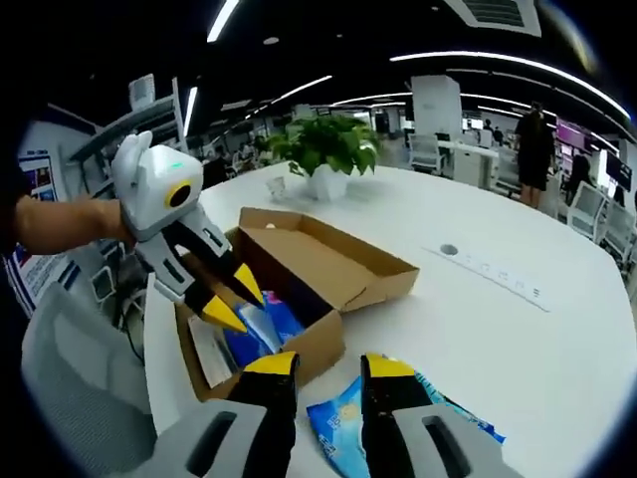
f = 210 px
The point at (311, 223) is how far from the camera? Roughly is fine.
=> 18 inches
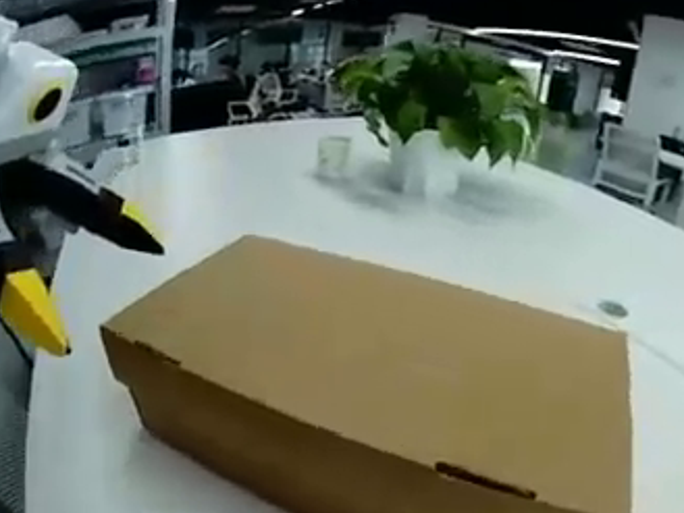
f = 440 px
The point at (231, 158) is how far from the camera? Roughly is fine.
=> 44 inches
